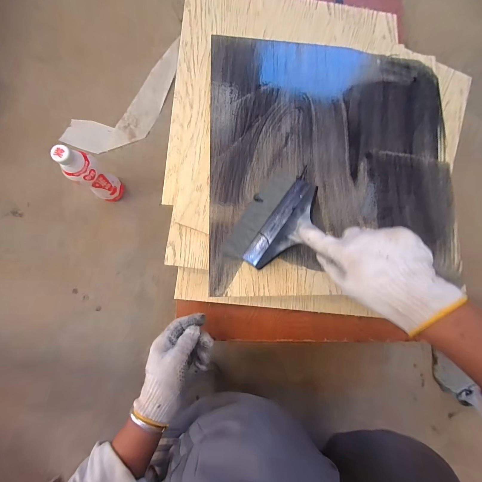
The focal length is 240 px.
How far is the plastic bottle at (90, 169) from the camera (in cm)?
51.9
